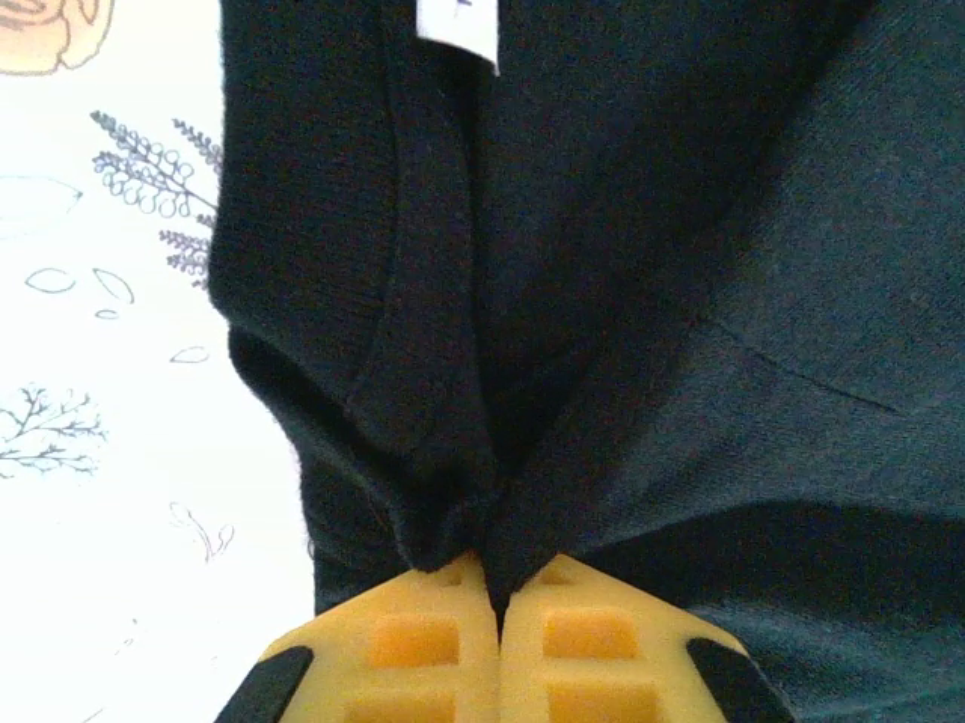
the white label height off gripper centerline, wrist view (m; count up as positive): 0.078
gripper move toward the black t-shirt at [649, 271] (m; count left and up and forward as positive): -0.023, 0.045, 0.019
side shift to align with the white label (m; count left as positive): 0.006
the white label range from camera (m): 0.077
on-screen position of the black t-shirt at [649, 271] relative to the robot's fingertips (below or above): above
